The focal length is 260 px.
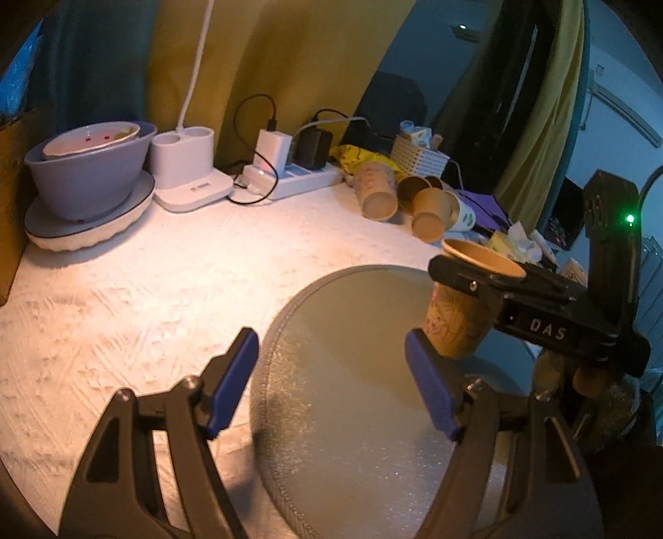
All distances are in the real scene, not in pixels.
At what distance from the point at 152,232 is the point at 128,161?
7.8 centimetres

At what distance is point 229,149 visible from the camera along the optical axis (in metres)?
0.332

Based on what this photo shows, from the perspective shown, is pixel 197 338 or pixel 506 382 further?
pixel 506 382

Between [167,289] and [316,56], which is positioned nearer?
[167,289]

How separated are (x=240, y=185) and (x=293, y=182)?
0.077 metres

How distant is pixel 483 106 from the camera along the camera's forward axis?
0.833 metres

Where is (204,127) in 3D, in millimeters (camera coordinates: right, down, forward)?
(-171, -192, 275)

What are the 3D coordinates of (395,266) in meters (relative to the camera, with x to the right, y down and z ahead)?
(0.077, -0.003, 0.290)

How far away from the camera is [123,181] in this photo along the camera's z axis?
0.586 ft

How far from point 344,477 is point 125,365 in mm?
147

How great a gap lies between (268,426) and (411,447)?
0.093 m

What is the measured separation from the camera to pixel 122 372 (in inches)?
4.19

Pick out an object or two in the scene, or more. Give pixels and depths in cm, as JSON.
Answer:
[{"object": "round grey mat", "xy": [352, 415], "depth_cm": 14.1}]

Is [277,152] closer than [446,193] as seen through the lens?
Yes

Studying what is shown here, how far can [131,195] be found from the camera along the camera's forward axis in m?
0.208

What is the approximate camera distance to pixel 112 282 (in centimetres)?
14.9

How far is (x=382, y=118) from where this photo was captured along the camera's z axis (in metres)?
0.648

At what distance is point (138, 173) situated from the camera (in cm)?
20.5
